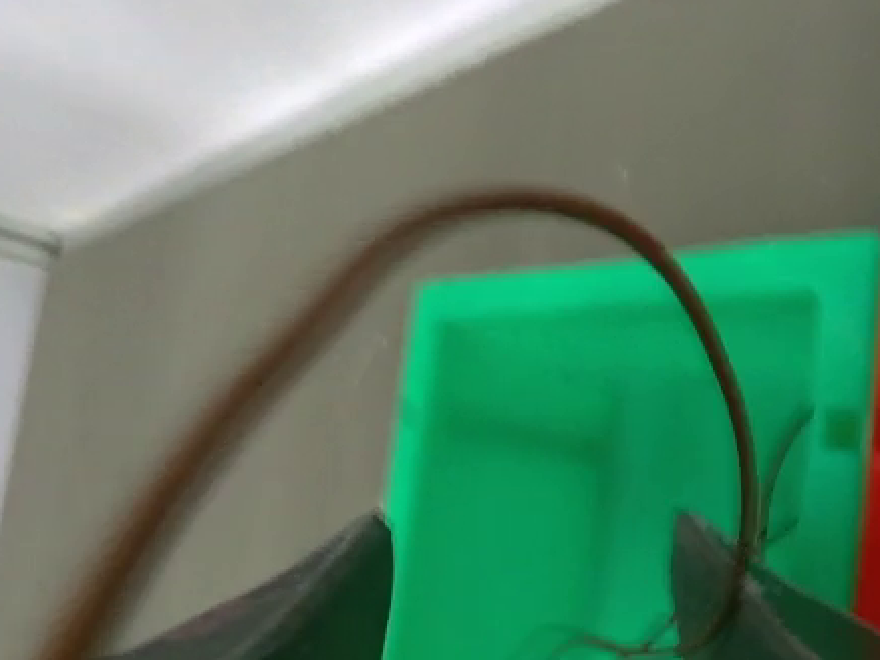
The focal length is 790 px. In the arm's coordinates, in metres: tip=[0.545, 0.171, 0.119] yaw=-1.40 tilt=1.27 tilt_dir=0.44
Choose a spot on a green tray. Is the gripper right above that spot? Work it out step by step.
Green tray: at (562, 417)
Going straight down, the gripper lands at: (752, 574)
Error right in the image ~ -0.035 m
Error up in the image ~ 0.043 m
Image right, in the arm's axes = (cos(yaw), sin(yaw)) = (cos(-1.40), sin(-1.40)) = (0.170, -0.985)
Image up, in the arm's axes = (-sin(yaw), cos(yaw)) = (0.985, 0.170)
Move = error right * image right + error up * image up = -0.035 * (0.170, -0.985) + 0.043 * (0.985, 0.170) = (0.036, 0.042) m
Target = tip + move = (0.545, 0.171) + (0.036, 0.042) = (0.581, 0.213) m
Distance to move = sqrt(0.036**2 + 0.042**2) = 0.055 m
Lined up (within 0.02 m)? 0.055 >= 0.02, so no
